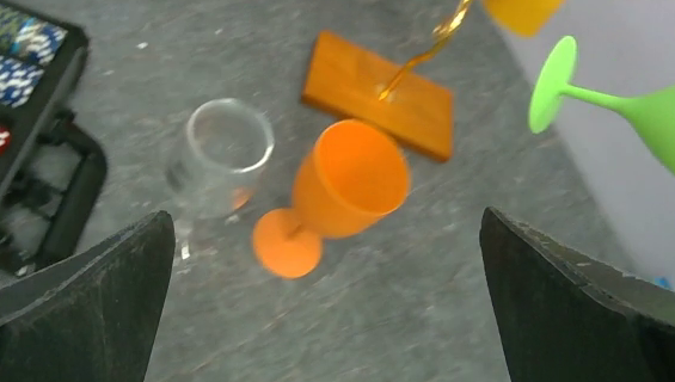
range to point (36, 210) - 0.43 m
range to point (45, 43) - 0.45 m
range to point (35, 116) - 0.42 m
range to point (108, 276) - 0.10 m
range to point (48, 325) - 0.08 m
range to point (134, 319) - 0.12 m
